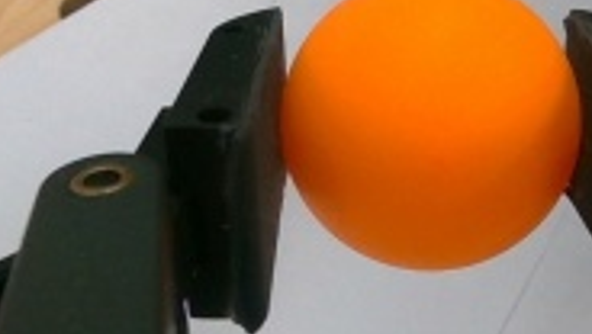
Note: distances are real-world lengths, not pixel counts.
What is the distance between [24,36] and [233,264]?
412 mm

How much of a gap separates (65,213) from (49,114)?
1.064ft

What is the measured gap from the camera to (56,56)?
40.8cm

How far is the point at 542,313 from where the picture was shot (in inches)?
11.83

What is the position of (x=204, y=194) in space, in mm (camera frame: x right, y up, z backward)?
(-10, -3, -82)

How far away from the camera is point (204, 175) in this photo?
81 mm

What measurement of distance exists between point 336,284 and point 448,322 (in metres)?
0.051

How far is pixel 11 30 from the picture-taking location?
18.01 inches

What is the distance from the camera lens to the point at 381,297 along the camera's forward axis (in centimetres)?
30.6

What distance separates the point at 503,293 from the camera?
1.007ft

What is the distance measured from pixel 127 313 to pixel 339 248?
26.5cm

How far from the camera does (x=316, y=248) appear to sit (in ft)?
1.057

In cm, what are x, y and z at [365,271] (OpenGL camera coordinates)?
(3.2, -4.6, -31.4)

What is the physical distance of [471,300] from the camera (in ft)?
0.999

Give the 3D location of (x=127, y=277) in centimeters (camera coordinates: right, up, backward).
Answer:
(-1.4, -1.0, -6.4)

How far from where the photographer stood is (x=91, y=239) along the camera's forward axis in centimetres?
6.9
